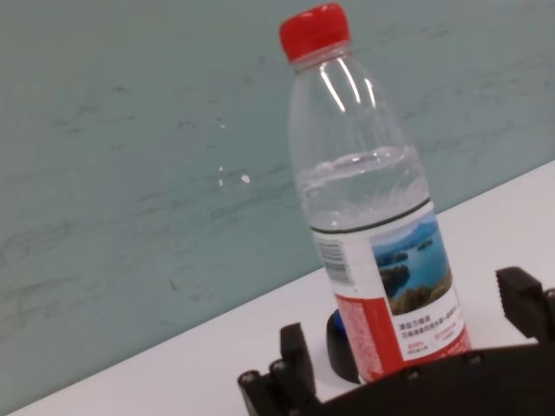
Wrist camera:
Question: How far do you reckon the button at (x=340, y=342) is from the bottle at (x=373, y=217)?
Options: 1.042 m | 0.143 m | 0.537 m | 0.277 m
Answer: 0.143 m

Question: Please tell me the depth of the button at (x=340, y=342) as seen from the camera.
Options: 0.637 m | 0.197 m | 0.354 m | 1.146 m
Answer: 0.354 m

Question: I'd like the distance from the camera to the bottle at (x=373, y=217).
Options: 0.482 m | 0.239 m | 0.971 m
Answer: 0.239 m

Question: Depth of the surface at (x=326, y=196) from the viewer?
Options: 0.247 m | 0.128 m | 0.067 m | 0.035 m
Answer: 0.247 m

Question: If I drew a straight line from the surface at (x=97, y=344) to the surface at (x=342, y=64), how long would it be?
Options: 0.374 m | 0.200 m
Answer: 0.374 m

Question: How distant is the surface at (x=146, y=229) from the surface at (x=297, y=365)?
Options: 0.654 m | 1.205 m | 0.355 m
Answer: 0.355 m

